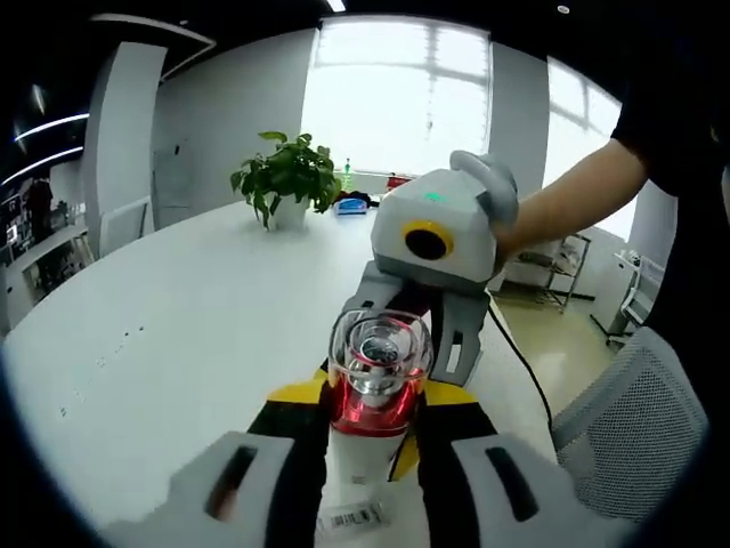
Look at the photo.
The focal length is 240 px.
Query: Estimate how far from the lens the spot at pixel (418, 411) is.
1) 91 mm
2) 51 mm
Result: 1
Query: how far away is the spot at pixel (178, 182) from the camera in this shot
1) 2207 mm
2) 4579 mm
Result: 1
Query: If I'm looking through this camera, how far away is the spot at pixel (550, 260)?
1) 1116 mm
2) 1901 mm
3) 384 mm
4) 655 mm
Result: 2
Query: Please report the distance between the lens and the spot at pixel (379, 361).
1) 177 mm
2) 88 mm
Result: 2
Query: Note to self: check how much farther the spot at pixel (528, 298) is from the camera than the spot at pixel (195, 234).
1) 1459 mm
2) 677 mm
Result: 1
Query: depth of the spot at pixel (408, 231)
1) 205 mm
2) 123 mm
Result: 2
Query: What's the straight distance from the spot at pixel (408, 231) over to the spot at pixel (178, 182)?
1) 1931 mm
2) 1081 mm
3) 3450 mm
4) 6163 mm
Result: 3
